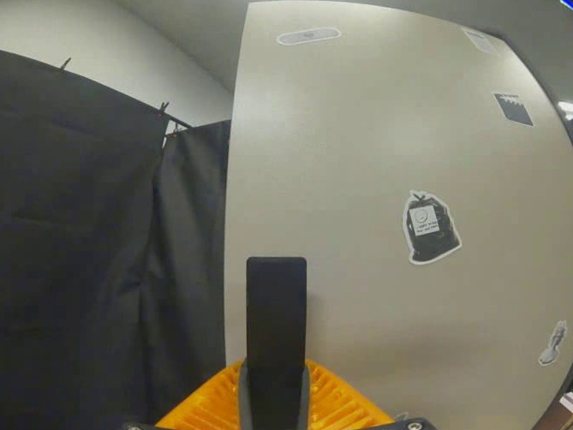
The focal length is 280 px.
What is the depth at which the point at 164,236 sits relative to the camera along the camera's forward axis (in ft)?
2.84

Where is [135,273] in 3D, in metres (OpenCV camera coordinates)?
(-0.520, 0.221, 0.849)

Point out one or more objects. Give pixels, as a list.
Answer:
- black bar (276, 308)
- dark square sticker (513, 110)
- bag sticker (431, 226)
- oval sticker (308, 35)
- small figure sticker (552, 343)
- black cloth (23, 248)

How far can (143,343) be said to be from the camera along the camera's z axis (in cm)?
80.1

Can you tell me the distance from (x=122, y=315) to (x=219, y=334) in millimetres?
358

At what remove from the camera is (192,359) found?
29.93 inches

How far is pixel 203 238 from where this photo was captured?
0.85 m

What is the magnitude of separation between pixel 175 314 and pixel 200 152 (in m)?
0.63

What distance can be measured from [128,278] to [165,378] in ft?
1.41

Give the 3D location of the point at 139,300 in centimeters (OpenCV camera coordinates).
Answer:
(-51.4, 32.9, 83.8)

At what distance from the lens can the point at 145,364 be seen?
782 millimetres

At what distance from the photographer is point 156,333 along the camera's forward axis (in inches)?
31.58

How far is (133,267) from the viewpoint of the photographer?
2.777 ft

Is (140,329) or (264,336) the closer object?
(264,336)

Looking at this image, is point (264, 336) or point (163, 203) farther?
point (163, 203)

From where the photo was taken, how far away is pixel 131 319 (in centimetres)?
80.0

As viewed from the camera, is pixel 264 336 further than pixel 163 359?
No

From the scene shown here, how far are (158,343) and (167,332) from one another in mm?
68
